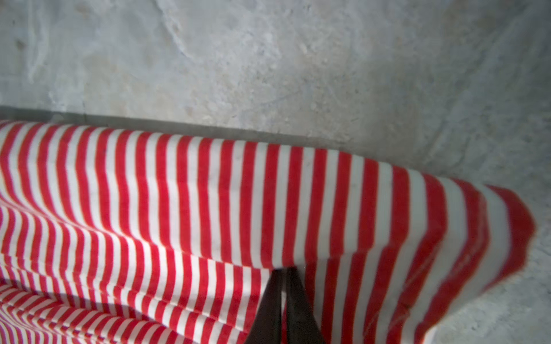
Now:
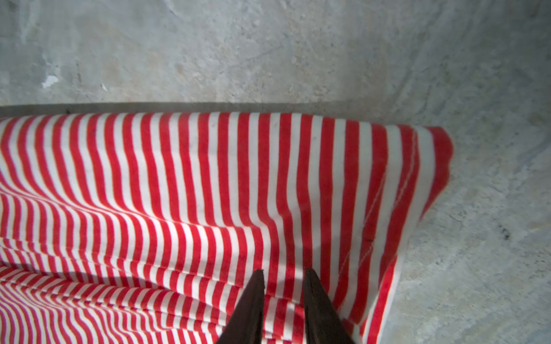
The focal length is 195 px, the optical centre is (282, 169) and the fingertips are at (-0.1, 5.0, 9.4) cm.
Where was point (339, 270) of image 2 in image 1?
[365, 329]
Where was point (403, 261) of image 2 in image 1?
[437, 327]
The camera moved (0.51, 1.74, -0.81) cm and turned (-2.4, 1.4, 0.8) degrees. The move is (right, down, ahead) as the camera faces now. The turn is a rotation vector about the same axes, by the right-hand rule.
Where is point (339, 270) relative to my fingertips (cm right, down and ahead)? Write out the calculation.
Same point in image 1: (365, 329)
Lens distortion: small
Without the rotation = (365, 329) rotated by (2.4, -1.4, -0.8) degrees = (359, 313)
Shift in y = 313 - 270 = 43 px
Pixels from centre = 313 - 169 = 144 px
Depth = (focal length * move down - pixels from centre * move ahead) / shift = (195 * 1.74 - 144 * (-0.81)) / 43 = (339.3 - (-116.64)) / 43 = 455.94 / 43 = 10.6 cm
Right of the camera ≈ 3.1 cm
Down from the camera ≈ 5.2 cm
Offset = (right, down, depth) - fingertips = (3.1, 5.2, 10.6) - (-0.1, 5.0, 9.4) = (3.2, 0.2, 1.2) cm
Is that point where the fingertips would close? maybe
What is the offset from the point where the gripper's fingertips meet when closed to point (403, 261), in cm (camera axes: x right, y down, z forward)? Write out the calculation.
Same point in image 1: (437, 327)
Lens distortion: small
Without the rotation = (437, 327) rotated by (2.4, -1.4, -0.8) degrees = (427, 309)
Shift in y = 309 - 261 = 48 px
Pixels from centre = 309 - 169 = 140 px
Depth = (focal length * move down - pixels from centre * move ahead) / shift = (195 * 1.74 - 140 * (-0.81)) / 48 = (339.3 - (-113.4)) / 48 = 452.7 / 48 = 9.4 cm
Right of the camera ≈ 5.8 cm
Down from the camera ≈ 4.2 cm
Offset = (right, down, depth) - fingertips = (5.8, 4.2, 9.4) - (-0.1, 5.0, 9.4) = (5.9, -0.8, 0.0) cm
Is that point where the fingertips would close? no
